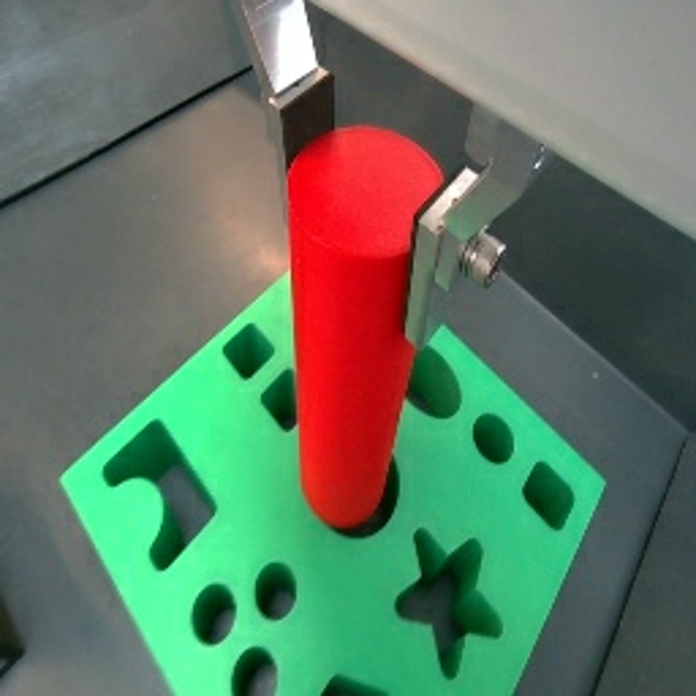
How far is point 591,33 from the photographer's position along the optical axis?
60mm

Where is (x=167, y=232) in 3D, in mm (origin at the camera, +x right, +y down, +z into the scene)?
(-158, -79, 387)

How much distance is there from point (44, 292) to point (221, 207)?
15.7 centimetres

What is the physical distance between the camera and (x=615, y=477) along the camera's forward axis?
0.31 meters

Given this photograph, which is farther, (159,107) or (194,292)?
(159,107)

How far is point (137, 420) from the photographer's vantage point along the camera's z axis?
251 mm

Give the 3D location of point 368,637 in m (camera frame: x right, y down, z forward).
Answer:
(0.014, 0.107, 0.208)

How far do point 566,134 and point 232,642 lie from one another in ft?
0.69

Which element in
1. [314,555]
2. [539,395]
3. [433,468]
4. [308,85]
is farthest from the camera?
[539,395]

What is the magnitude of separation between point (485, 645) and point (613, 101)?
0.675 feet

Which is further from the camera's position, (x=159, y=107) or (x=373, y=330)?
(x=159, y=107)

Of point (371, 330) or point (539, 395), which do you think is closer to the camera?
point (371, 330)

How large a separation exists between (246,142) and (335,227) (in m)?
0.37

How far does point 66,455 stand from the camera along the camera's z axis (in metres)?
0.29

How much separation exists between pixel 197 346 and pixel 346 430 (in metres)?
0.20

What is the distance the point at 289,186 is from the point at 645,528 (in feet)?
1.03

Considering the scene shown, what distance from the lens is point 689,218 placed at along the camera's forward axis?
0.06 m

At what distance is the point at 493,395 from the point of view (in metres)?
0.28

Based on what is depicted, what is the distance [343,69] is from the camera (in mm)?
434

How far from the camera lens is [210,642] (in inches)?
9.38

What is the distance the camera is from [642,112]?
6.0 centimetres

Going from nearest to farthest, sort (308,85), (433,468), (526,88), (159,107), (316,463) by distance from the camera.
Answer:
(526,88)
(308,85)
(316,463)
(433,468)
(159,107)

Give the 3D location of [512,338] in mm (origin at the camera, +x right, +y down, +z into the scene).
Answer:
(147, -6, 361)
